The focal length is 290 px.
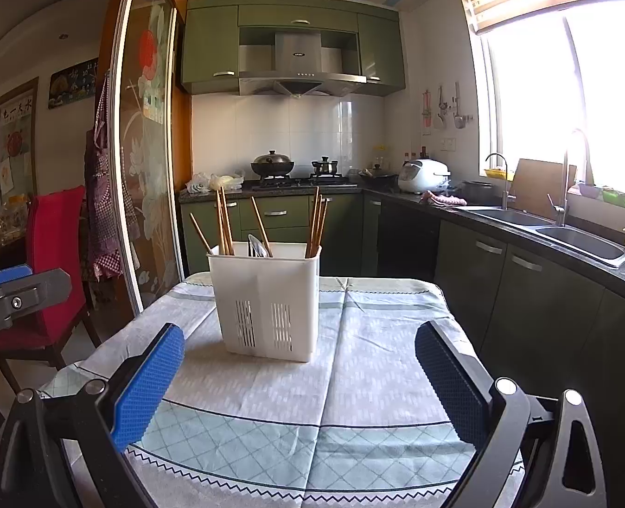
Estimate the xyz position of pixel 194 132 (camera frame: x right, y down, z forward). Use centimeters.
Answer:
(-97.5, -101.4, 207.7)

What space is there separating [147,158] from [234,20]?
133.3 cm

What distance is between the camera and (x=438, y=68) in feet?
5.313

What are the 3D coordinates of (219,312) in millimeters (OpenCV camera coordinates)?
(-129, 82, 376)

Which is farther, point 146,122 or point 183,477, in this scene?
point 146,122

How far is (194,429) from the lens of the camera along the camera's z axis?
256 millimetres

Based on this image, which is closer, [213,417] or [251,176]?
[213,417]

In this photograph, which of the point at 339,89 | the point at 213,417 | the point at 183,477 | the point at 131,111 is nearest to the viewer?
the point at 183,477

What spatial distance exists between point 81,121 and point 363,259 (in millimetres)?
2805

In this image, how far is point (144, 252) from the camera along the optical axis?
3.734 feet

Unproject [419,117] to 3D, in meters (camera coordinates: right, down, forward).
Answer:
(0.870, -1.075, 1.982)

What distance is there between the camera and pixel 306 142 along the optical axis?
7.580ft

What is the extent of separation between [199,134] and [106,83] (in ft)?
3.801

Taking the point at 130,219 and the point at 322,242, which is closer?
the point at 130,219

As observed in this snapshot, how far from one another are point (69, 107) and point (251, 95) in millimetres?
1814

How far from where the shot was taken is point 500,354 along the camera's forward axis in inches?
32.10

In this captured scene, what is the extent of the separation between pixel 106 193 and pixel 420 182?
1676mm

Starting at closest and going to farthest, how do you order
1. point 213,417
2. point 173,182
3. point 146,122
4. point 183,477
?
point 183,477, point 213,417, point 146,122, point 173,182

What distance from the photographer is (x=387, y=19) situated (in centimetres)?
173.8

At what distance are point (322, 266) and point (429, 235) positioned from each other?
3.231 ft

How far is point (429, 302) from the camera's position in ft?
1.769

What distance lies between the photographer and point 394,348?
40.8 cm

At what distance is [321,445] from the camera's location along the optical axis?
0.248 meters
